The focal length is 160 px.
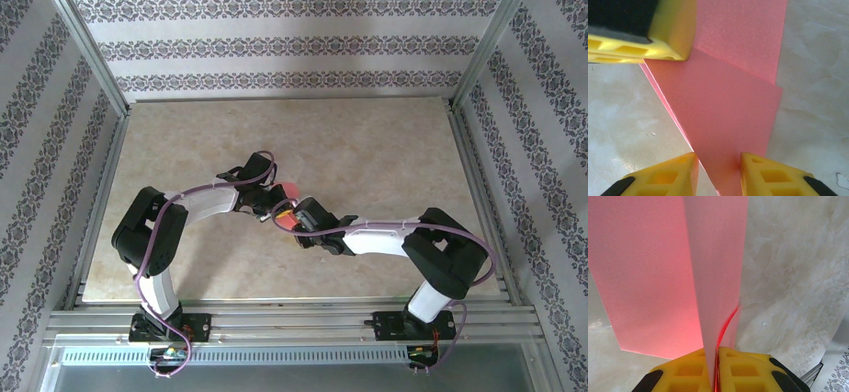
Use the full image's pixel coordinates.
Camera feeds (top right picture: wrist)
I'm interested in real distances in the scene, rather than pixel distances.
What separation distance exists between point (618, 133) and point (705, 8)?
10.4 cm

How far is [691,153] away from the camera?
0.287 ft

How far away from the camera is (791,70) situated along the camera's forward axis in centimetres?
11.1

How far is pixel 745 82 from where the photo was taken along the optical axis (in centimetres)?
10.5

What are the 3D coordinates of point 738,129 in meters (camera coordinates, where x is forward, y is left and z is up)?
(0.099, -0.012, -0.019)

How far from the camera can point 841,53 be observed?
0.111m

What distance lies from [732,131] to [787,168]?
0.122 ft

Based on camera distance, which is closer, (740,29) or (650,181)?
(650,181)

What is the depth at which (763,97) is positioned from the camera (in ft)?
0.346

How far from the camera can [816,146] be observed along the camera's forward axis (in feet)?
0.334

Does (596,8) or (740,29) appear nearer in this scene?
(596,8)

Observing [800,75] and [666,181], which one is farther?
[800,75]

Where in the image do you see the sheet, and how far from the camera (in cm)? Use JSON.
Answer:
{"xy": [722, 110], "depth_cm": 9.8}

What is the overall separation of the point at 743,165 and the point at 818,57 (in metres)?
0.089

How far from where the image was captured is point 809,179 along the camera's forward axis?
6.1 cm

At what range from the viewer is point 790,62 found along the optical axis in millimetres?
112

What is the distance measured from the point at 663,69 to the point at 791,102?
8.3 cm

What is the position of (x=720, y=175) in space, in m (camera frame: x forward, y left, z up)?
(0.095, -0.001, -0.045)
